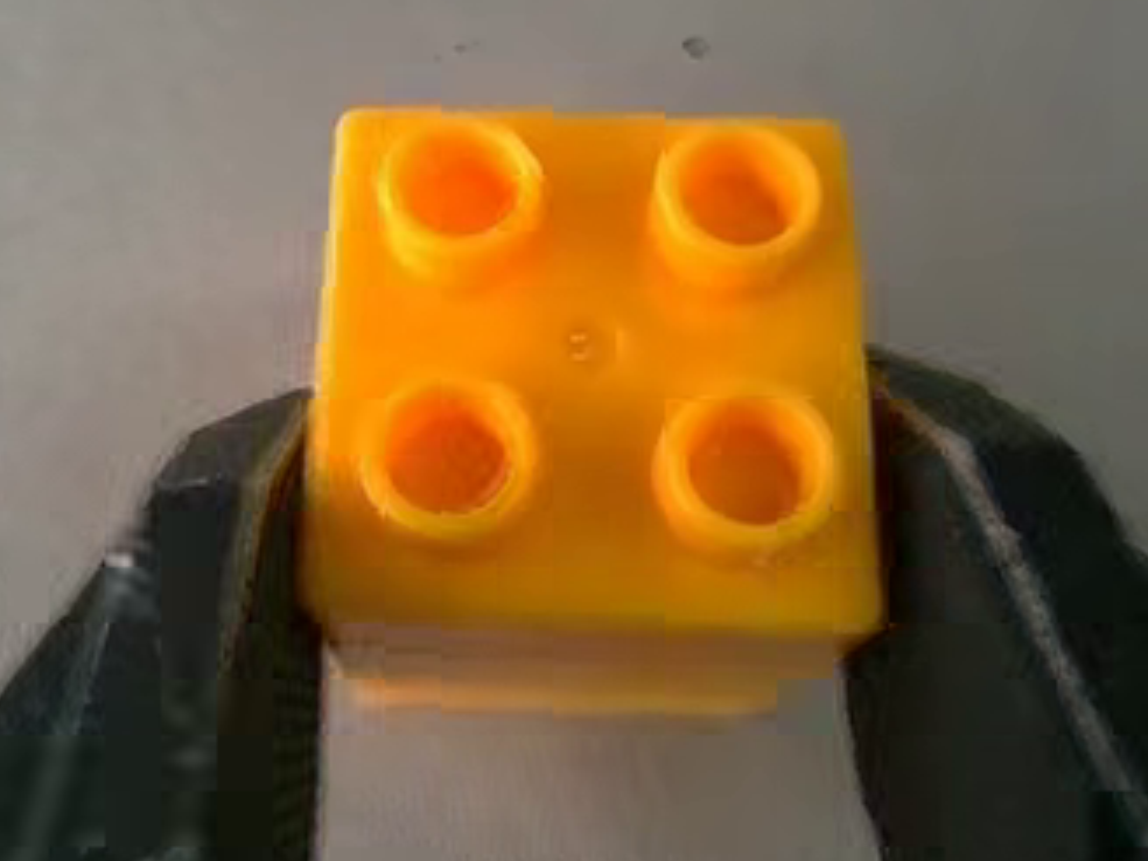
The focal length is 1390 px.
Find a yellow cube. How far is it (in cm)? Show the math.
Pixel: (593, 400)
Endpoints: (313, 405), (869, 421)
Apparent span = √((869 - 313)² + (421 - 405)²) = 556 px
Physical span ≈ 3.4 cm
Distance from the camera = focal length · physical span / apparent span = 1390 · 3.4 / 556 = 8.5 cm
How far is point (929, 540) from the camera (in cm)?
7.9
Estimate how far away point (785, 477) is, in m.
0.084
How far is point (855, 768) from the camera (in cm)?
9.3
